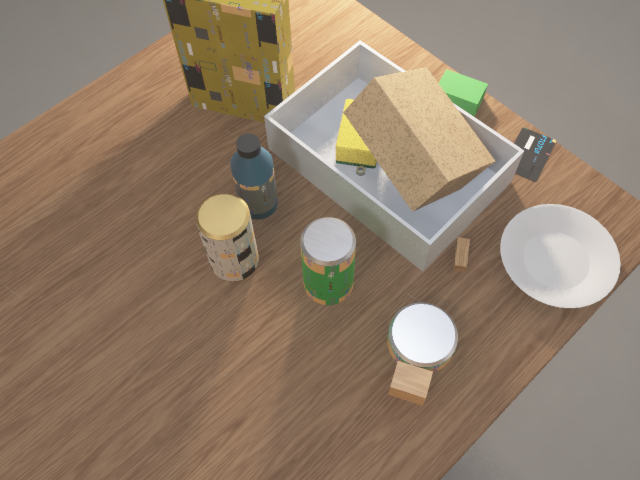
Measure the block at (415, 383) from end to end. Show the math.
Real span ~ 4.2 cm
Edges: (393, 377), (428, 388)
Apparent span = sqrt((428 - 393)**2 + (388 - 377)**2) = 37 px
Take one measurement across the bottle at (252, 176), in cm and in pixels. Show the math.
Real span ~ 5.3 cm
Edges: (233, 180), (273, 172)
Apparent span = sqrt((273 - 233)**2 + (180 - 172)**2) = 41 px
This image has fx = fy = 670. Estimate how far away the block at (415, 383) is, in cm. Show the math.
Distance = focal length * real span / apparent span = 670 * 4.2 / 37 = 76.1 cm
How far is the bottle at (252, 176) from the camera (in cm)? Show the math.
Distance = focal length * real span / apparent span = 670 * 5.3 / 41 = 86.6 cm
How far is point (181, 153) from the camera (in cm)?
101.0
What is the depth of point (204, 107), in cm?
104.7
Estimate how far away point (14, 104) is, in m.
1.912
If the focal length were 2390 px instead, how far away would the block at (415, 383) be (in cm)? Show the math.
Distance = focal length * real span / apparent span = 2390 * 4.2 / 37 = 271.3 cm
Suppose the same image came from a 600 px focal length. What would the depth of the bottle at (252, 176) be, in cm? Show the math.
Distance = focal length * real span / apparent span = 600 * 5.3 / 41 = 77.6 cm
